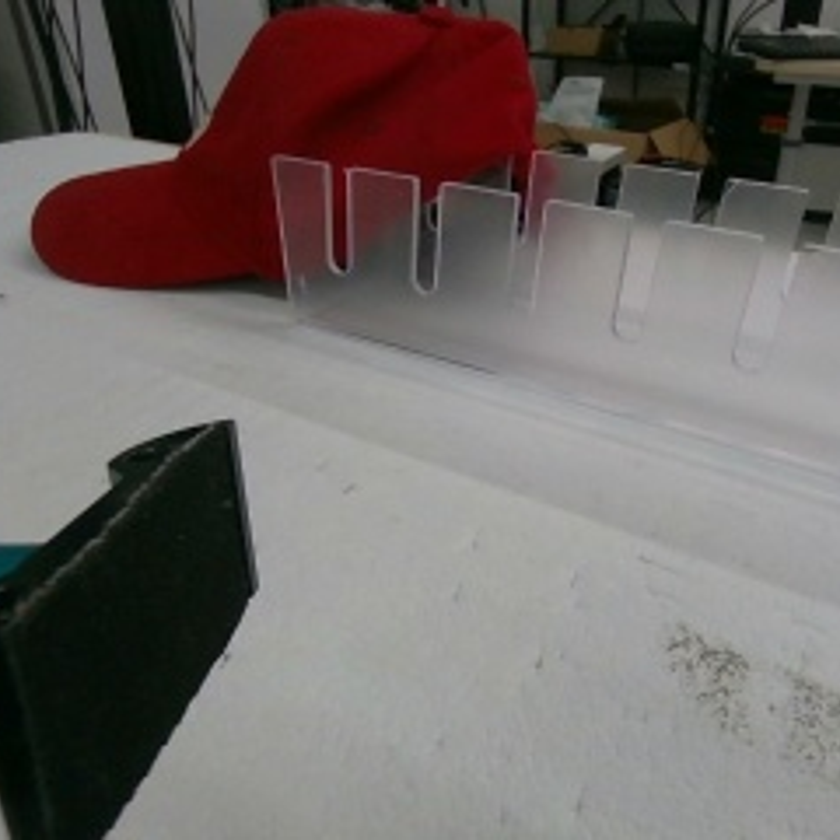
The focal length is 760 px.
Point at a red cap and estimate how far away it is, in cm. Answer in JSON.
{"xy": [390, 92], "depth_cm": 31.5}
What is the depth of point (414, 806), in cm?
13.6
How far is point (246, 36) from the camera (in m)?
2.309
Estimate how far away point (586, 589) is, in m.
0.184
